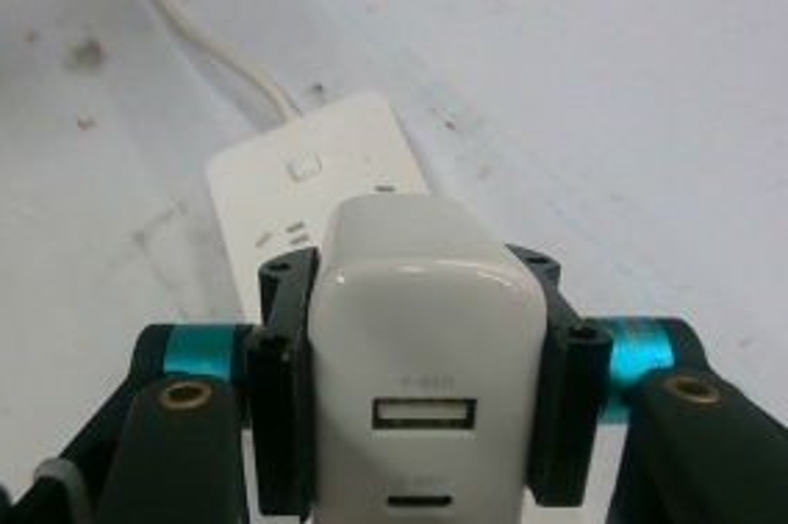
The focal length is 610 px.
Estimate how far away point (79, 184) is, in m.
0.325
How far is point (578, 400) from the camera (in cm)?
8.5
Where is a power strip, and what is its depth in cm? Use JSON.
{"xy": [331, 156], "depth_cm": 25.6}
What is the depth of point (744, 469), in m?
0.062
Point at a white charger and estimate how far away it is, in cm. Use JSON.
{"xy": [425, 325], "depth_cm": 8.2}
